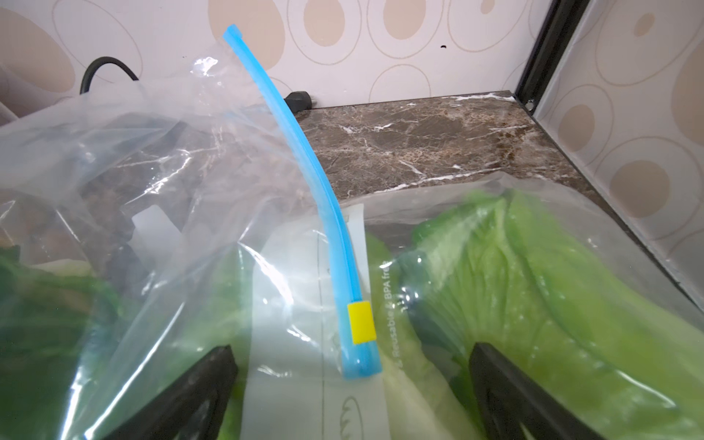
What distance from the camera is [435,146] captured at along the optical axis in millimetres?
309

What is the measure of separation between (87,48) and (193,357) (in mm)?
510

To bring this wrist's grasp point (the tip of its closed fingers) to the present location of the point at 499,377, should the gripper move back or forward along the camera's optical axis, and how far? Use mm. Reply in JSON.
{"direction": "back", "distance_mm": 18}

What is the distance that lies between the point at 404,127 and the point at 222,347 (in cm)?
32.1

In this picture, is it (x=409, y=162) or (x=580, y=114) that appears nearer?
(x=409, y=162)

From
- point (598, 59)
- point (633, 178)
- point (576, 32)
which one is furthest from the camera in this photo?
point (576, 32)

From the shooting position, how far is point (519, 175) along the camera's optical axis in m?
0.268

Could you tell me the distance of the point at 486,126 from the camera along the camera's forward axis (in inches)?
12.80

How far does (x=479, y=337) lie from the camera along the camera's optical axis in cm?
12.0

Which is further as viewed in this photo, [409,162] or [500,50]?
[500,50]

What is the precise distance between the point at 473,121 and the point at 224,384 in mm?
371

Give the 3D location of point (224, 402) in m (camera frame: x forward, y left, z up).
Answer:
(0.091, 0.047, -0.063)

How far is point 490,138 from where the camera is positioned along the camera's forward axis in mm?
310

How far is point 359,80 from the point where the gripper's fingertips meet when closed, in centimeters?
40.3

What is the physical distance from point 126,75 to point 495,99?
57.9cm

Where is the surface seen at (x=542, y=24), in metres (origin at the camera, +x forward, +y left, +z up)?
(0.349, -0.273, 0.257)

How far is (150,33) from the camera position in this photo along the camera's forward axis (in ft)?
1.170

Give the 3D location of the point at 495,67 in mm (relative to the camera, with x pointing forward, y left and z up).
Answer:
(389, -229, 223)

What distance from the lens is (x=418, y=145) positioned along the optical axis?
31.4 cm

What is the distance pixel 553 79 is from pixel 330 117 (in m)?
0.343

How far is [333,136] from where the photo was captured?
341mm

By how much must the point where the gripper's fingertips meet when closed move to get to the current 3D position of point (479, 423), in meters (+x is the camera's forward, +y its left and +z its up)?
(-0.003, -0.048, -0.021)

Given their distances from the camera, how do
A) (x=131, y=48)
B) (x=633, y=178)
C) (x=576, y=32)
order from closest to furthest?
1. (x=633, y=178)
2. (x=576, y=32)
3. (x=131, y=48)

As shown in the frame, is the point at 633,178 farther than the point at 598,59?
No

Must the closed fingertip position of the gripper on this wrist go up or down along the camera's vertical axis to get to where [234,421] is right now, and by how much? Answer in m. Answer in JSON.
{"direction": "down", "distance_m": 0.018}

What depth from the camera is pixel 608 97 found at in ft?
0.971
